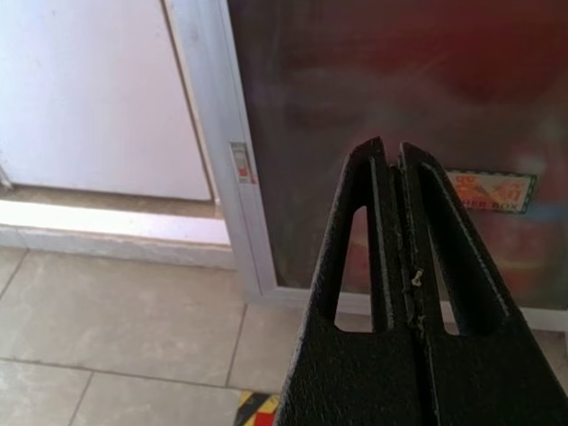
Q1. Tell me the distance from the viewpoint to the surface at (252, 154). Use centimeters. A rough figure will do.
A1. ~91 cm

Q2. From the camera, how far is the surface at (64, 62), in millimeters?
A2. ~1134 mm

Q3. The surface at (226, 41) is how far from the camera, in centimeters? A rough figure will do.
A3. ~76 cm

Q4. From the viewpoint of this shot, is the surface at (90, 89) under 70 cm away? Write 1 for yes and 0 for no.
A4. 0

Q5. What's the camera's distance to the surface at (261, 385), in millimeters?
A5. ~1294 mm

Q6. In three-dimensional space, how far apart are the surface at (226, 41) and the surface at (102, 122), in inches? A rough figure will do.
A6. ~22 in

